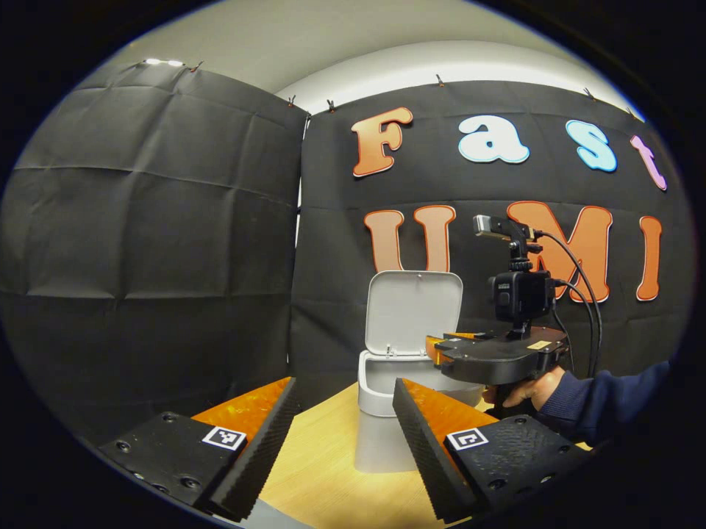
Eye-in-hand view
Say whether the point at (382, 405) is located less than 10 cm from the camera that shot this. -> no
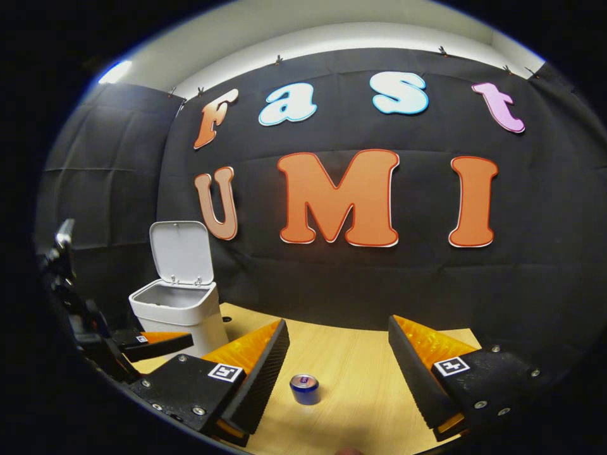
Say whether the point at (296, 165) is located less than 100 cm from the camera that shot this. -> yes
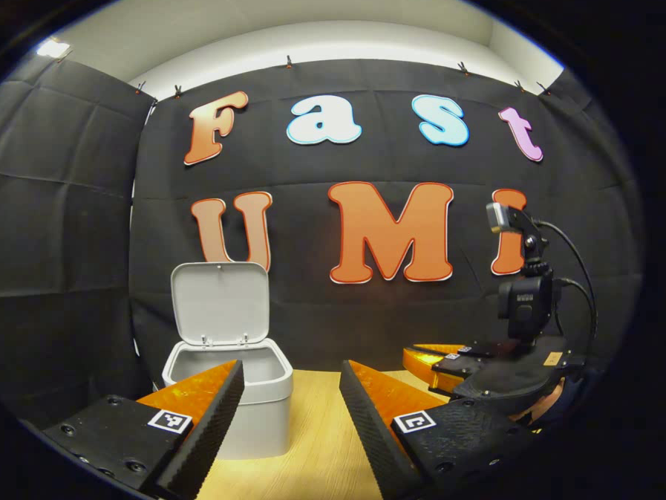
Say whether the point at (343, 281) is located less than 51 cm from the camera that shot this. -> no
